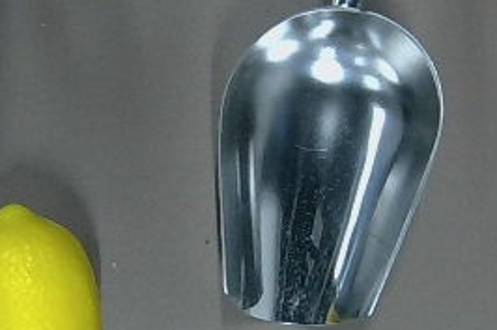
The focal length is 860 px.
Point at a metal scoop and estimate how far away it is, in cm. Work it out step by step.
Position in the image: (329, 109)
Endpoints: (268, 32), (439, 86)
Apparent span = √((439 − 268)² + (86 − 32)²) = 179 px
Real span ≈ 7.8 cm
Depth = focal length × real span ÷ apparent span = 860 × 7.8 ÷ 179 = 37.5 cm
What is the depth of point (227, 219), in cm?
40.6
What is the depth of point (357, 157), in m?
0.39
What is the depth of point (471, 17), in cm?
41.7
